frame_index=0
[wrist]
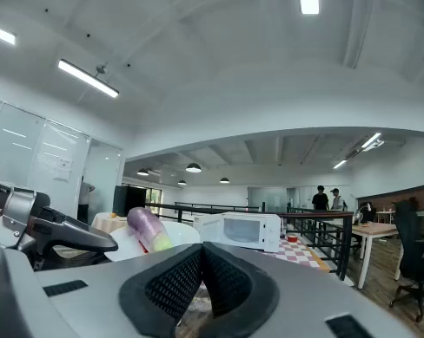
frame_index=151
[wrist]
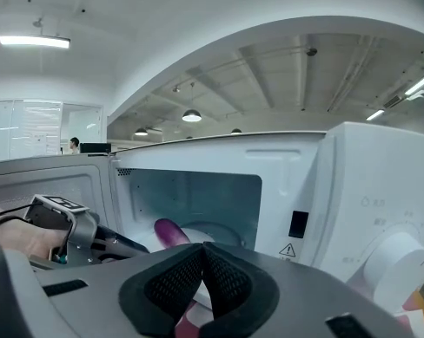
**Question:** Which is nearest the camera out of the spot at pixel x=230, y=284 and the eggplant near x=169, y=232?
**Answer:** spot at pixel x=230, y=284

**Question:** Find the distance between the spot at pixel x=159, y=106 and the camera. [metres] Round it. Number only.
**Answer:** 4.2

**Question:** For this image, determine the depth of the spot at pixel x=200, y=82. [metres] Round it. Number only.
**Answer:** 3.3

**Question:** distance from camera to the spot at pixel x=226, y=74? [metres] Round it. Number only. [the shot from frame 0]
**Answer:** 2.5

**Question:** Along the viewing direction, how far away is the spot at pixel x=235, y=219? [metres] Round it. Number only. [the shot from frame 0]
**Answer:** 1.0

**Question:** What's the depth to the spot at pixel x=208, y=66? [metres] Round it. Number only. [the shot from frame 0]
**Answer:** 2.4

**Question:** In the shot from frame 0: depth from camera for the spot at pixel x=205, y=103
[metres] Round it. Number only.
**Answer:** 2.5

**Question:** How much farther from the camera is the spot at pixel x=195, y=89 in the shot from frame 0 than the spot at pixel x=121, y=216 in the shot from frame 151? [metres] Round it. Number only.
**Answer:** 2.5

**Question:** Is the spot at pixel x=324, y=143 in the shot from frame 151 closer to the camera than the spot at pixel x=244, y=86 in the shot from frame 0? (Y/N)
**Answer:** Y

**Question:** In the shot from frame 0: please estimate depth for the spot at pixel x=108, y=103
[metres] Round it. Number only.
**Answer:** 2.7

